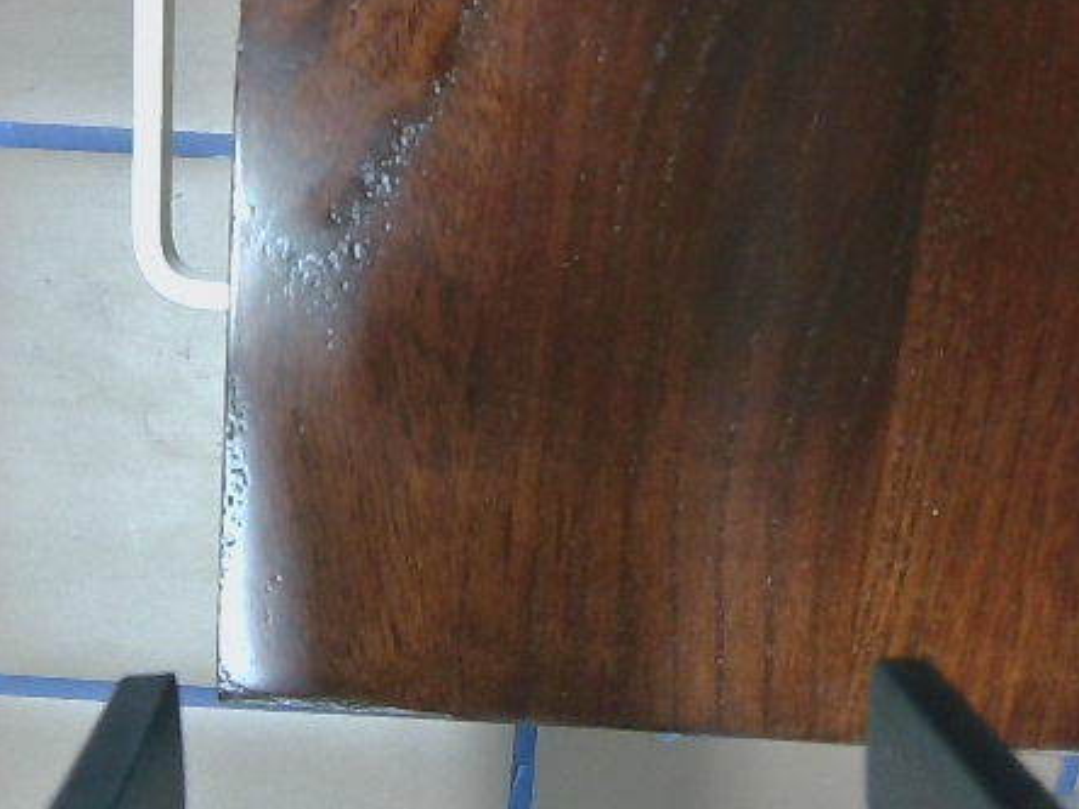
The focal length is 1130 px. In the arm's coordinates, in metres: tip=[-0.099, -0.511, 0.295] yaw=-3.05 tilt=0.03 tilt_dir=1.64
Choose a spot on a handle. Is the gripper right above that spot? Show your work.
Handle: at (159, 66)
Spot straight below the gripper: (488, 487)
Offset right in the picture ≈ -0.086 m
Offset up in the picture ≈ 0.097 m
Picture right, in the arm's axes = (cos(yaw), sin(yaw)) = (cos(-3.05), sin(-3.05)) = (-0.996, -0.091)
Picture up, in the arm's axes = (-sin(yaw), cos(yaw)) = (0.091, -0.996)
Move = offset right · picture right + offset up · picture up = -0.086 · (-0.996, -0.091) + 0.097 · (0.091, -0.996) = (0.094, -0.089) m
New position = tip + move = (-0.099, -0.511) + (0.094, -0.089) = (-0.005, -0.600) m
Distance to move = √(0.094² + (-0.089)²) = 0.129 m
Lined up (within 0.02 m)? 0.129 ≥ 0.02, so no
